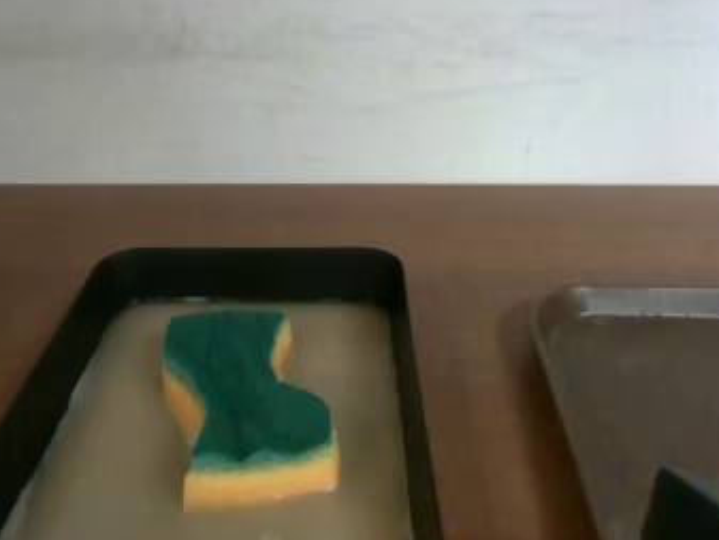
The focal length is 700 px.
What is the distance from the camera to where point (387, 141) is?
609 millimetres

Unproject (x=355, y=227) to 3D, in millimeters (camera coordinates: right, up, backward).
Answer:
(-5, 34, -554)

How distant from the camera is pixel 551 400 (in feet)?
1.240

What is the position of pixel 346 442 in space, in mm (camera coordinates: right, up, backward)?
(-7, -85, -340)

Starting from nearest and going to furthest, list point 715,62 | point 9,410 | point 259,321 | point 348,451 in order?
1. point 9,410
2. point 348,451
3. point 259,321
4. point 715,62

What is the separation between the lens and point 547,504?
31.5cm

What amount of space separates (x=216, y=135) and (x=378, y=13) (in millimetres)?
173

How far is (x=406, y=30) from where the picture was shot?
1.846 ft

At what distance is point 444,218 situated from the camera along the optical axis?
567mm

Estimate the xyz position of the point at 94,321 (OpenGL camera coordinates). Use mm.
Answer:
(-157, -30, -399)

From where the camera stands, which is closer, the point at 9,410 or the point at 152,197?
the point at 9,410

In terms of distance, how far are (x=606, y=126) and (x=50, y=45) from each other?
18.77 inches

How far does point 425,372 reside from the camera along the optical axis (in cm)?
39.5

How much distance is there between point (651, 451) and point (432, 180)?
338 mm

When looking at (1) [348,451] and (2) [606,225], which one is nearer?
(1) [348,451]

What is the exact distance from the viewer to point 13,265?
495mm

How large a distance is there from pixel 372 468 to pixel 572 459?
0.097 m

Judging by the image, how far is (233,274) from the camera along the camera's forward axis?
17.16 inches

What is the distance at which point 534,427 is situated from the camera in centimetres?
35.9

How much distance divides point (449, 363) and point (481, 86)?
0.279m

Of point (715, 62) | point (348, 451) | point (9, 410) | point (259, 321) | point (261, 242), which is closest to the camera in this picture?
point (9, 410)

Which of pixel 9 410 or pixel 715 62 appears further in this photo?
pixel 715 62

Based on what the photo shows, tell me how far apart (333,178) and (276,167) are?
5.3 cm
